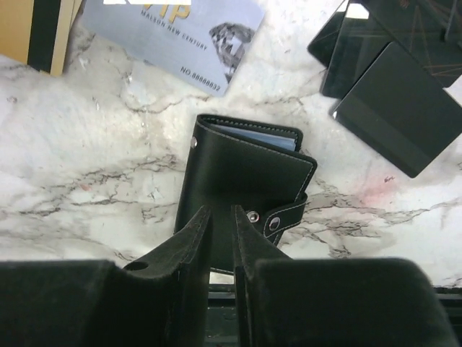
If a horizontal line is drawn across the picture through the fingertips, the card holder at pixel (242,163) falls above it.
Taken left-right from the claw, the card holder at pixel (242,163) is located 0.013 m to the right.
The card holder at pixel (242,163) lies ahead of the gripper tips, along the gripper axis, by 0.038 m.
